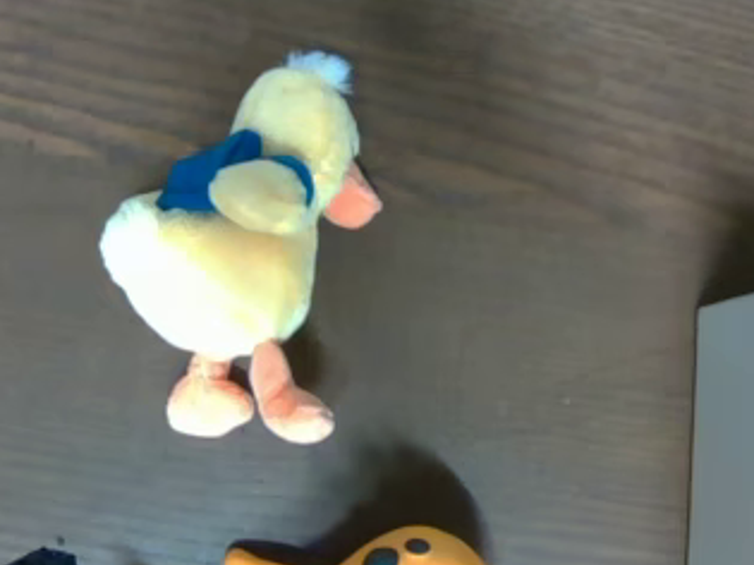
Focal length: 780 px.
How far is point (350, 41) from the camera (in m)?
0.35
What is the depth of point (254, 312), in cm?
27.7
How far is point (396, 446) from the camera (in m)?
0.33
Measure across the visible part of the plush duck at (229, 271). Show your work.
True size ~ 14.3 cm
Endpoints: (194, 435), (273, 70)
Apparent size = sqrt((273 - 194)**2 + (435 - 70)**2) = 373 px
